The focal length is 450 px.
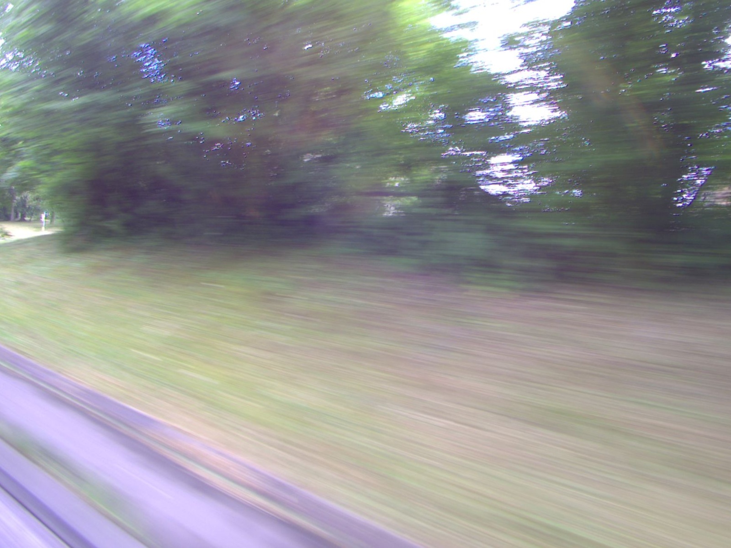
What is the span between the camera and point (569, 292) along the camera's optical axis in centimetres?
519

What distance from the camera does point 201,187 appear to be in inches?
405

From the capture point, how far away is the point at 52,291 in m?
8.29

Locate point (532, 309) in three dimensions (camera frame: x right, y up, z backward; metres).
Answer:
(1.88, -0.39, -5.01)

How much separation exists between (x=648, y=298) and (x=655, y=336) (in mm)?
735

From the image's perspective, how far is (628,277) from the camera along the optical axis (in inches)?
190

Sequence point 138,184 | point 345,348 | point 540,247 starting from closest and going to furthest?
point 345,348 → point 540,247 → point 138,184

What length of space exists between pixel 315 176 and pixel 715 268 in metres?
5.99

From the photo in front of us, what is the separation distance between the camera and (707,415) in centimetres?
326

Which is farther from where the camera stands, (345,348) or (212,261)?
(212,261)

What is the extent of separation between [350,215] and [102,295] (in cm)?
466

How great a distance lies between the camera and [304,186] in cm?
943

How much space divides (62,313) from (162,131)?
3088 millimetres

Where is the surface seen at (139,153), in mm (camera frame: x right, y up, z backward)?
(-5037, 2582, -10318)

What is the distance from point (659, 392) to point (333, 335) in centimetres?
327

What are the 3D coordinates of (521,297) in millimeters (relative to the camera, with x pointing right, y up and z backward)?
(1855, -264, -5284)

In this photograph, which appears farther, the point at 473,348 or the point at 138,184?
the point at 138,184

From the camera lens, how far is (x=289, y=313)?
5954 millimetres

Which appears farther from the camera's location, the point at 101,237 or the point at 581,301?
the point at 101,237

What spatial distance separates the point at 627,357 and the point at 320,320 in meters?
3.40

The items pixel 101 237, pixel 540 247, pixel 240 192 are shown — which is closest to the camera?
pixel 540 247

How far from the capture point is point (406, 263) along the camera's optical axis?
672 cm

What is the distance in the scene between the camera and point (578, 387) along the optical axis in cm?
371
